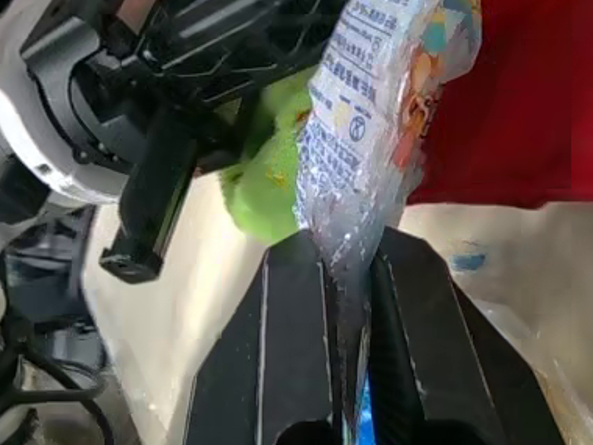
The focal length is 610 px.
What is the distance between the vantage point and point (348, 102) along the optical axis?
0.090 m

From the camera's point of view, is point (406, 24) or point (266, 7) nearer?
point (406, 24)

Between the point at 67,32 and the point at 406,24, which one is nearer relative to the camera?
the point at 406,24

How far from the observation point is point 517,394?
0.210 ft

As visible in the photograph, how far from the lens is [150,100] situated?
0.153m

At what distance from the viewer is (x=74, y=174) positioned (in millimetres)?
168

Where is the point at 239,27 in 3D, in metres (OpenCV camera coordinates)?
(-0.012, -0.042, 0.130)

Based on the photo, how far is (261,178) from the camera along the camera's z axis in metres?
0.167

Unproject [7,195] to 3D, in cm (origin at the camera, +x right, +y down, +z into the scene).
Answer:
(-8.8, -0.8, 18.0)

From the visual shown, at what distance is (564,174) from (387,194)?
0.231ft

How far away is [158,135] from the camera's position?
0.503 feet

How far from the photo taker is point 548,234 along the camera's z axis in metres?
0.149

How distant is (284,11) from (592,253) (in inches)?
3.40

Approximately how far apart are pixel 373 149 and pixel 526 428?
0.126 ft

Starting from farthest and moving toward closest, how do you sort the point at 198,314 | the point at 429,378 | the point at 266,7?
1. the point at 198,314
2. the point at 266,7
3. the point at 429,378

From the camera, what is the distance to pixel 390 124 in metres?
0.080

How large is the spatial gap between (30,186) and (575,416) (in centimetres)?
15.9

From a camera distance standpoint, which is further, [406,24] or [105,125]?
[105,125]

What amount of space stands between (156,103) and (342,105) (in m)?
0.077

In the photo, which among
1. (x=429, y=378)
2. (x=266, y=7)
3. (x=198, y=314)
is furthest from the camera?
(x=198, y=314)

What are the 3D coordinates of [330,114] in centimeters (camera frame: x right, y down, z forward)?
(0.5, -1.7, 9.5)

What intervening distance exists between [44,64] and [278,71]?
60 millimetres

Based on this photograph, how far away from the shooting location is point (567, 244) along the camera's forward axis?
14.4 centimetres
